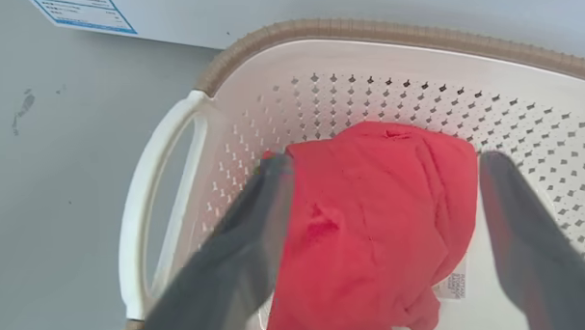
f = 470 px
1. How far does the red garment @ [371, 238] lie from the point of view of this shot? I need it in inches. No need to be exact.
11 inches
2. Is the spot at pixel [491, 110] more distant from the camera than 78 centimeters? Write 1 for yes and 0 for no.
0
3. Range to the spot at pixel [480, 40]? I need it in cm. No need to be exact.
27 centimeters
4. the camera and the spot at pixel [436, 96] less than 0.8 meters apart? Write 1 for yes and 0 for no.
1
